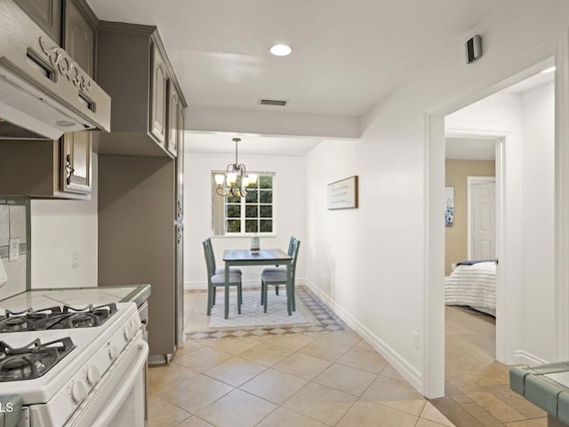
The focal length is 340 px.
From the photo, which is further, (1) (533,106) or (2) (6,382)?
(1) (533,106)

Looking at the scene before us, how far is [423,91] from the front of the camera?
2.49 meters

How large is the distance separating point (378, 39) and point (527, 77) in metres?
0.87

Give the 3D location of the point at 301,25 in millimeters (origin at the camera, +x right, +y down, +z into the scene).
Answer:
(98, -1096, 1964)

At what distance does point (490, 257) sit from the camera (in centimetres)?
647

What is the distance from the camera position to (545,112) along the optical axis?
9.06 feet

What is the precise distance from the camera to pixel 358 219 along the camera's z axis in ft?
12.4

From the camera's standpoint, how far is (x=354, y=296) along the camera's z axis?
391 cm

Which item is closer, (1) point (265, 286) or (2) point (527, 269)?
(2) point (527, 269)

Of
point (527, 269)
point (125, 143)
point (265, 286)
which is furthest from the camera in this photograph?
point (265, 286)

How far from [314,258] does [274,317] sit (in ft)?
5.69

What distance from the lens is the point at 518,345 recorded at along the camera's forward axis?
2908mm

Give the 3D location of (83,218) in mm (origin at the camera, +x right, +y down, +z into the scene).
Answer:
(-1508, 34, 2559)

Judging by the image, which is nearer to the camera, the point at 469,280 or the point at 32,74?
the point at 32,74

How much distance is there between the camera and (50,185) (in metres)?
1.52

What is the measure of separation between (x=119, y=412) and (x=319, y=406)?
1.50m

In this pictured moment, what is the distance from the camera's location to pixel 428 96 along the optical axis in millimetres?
2417

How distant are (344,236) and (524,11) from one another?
2.98m

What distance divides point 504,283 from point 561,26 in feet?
7.18

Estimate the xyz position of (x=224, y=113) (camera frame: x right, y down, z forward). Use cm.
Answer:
(-61, -102, 346)

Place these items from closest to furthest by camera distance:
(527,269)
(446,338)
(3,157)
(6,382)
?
(6,382) → (3,157) → (527,269) → (446,338)

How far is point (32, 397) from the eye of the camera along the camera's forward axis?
2.52 feet

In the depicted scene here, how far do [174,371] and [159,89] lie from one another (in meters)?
2.22
